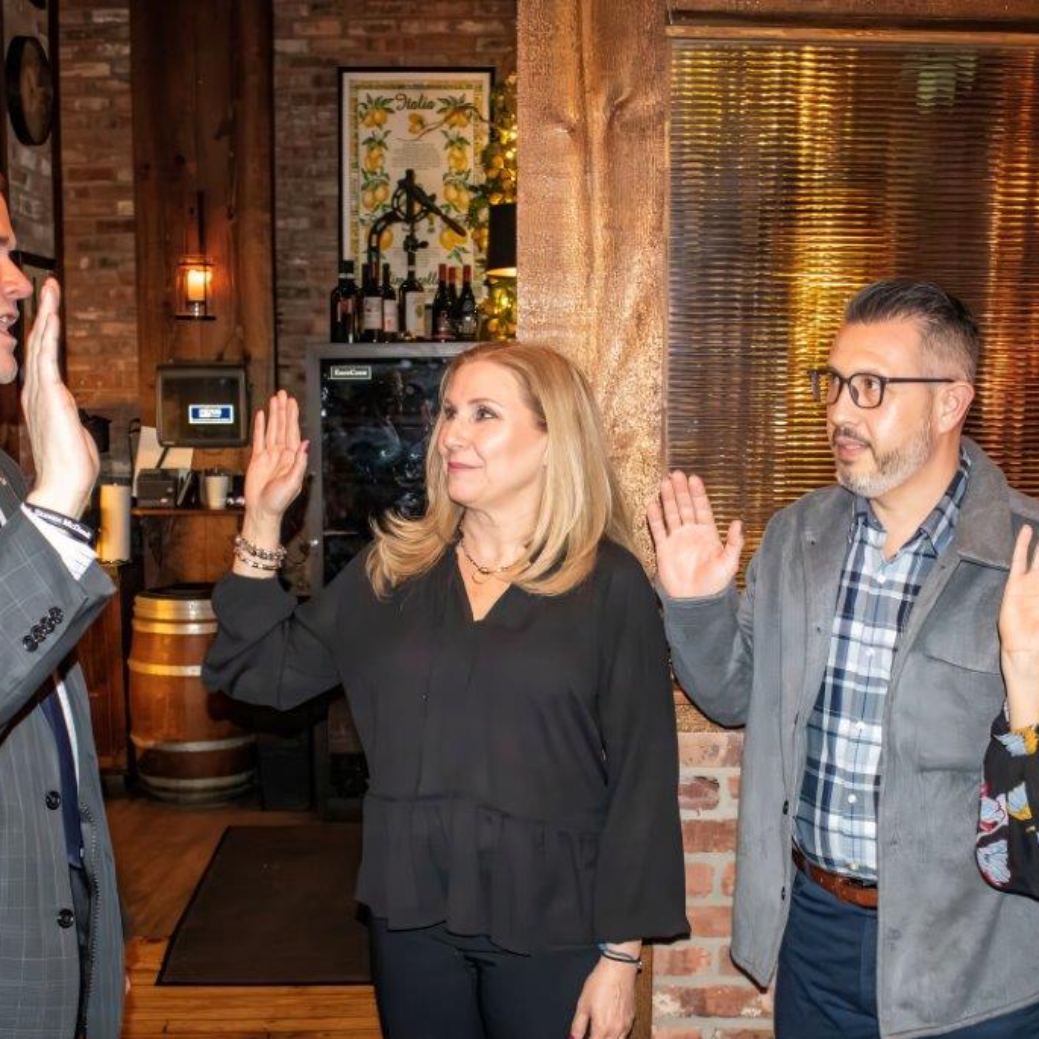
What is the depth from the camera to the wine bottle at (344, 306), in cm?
688.3
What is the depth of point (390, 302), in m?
6.86
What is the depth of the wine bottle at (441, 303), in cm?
691.0
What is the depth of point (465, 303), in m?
6.86
